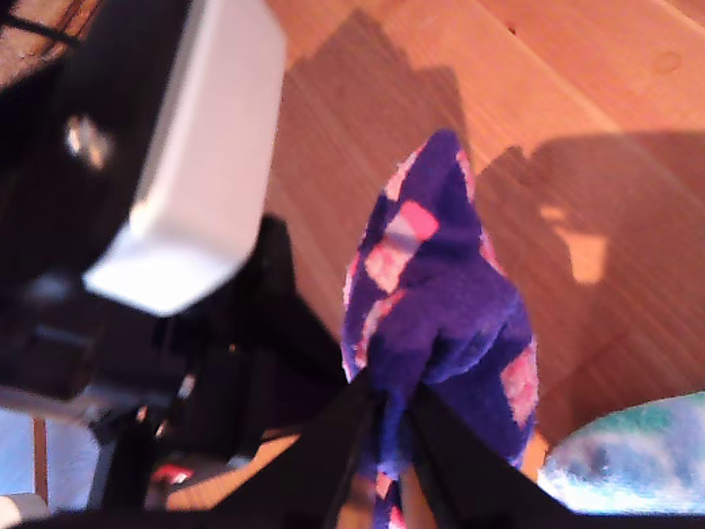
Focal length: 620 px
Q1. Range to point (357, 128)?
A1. About 0.319 m.

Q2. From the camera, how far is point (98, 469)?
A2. About 0.157 m.

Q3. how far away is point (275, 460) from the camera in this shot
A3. About 0.092 m.

